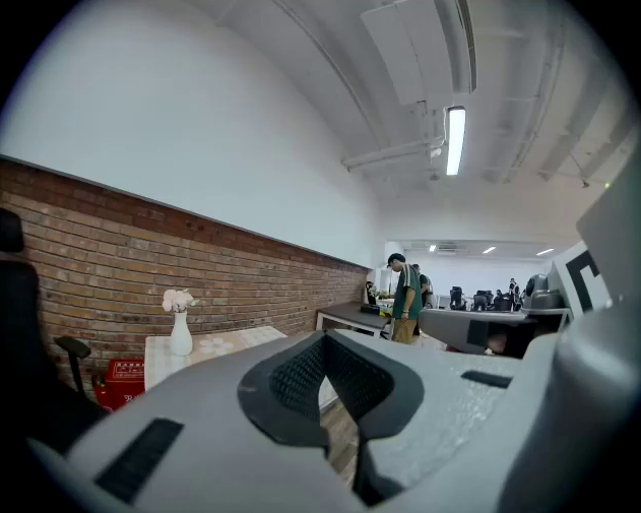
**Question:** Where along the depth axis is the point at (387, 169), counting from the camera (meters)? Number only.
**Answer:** 2.425

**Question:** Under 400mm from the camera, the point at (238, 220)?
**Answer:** no

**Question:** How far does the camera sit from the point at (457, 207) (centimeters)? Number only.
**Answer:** 254.7

